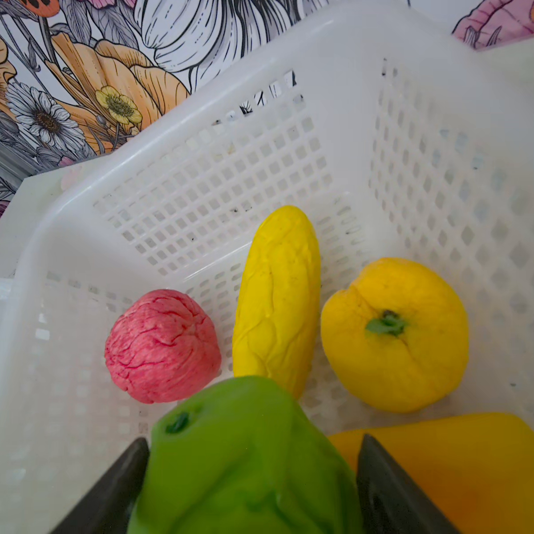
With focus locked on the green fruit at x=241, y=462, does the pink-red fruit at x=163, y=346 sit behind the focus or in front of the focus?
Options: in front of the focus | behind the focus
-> behind the focus
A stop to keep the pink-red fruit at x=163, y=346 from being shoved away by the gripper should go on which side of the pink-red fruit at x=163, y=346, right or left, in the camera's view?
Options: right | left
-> left
